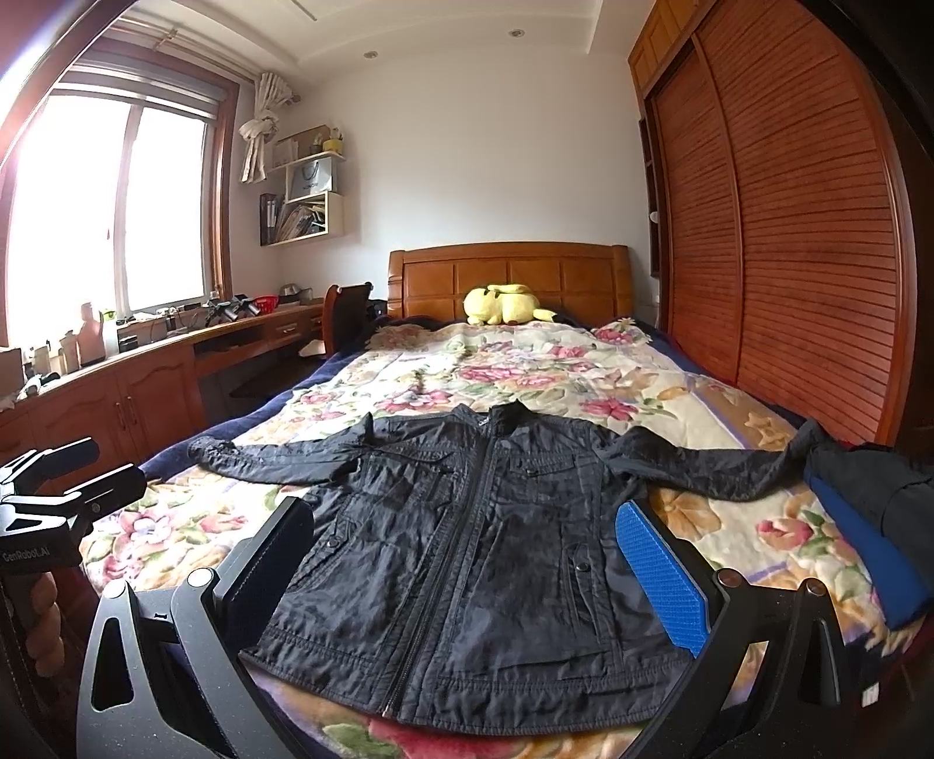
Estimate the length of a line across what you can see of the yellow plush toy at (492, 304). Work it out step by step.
Actual size ≈ 36.6 cm
Edge pixels: (464, 306), (538, 302)
Size in pixels = √((538 − 464)² + (306 − 302)²) = 74 px
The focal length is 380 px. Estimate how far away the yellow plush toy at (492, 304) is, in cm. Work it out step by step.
Distance from the camera = focal length × actual size ÷ size in pixels = 380 × 36.6 ÷ 74 = 187.9 cm
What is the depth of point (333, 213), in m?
1.988
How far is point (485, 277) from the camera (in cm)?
204.2
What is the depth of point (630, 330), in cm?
166.5
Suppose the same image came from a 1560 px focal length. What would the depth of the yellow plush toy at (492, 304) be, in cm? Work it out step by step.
Distance from the camera = focal length × actual size ÷ size in pixels = 1560 × 36.6 ÷ 74 = 771.6 cm
